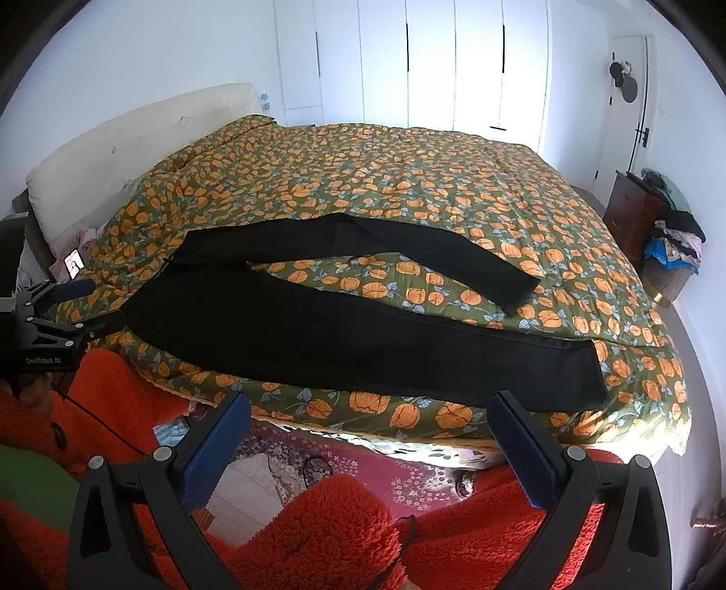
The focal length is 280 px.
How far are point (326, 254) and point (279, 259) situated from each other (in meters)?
0.100

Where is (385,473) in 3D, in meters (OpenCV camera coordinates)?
(0.047, 0.435, 0.670)

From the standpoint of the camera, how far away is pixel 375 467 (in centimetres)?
68.4

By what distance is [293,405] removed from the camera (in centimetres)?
33.0

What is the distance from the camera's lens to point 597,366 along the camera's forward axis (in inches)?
11.79

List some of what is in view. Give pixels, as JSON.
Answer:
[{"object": "lit phone", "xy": [74, 262]}, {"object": "cream padded headboard", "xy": [136, 136]}, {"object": "dark wooden cabinet", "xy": [629, 213]}]

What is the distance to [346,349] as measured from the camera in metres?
0.380

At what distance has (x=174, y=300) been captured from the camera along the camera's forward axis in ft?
1.583

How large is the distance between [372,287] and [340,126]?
1.485 m

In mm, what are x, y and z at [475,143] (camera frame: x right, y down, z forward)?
(594, -938, 1266)

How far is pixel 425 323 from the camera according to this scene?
41.0 centimetres

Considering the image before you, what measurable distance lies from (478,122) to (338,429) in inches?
98.98

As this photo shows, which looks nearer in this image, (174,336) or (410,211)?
(174,336)

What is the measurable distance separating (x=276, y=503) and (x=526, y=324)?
0.747 meters

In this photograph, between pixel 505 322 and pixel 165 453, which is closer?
pixel 165 453

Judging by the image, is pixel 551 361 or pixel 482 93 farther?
pixel 482 93

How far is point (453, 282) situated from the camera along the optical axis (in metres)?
0.483

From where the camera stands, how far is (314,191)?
816 millimetres
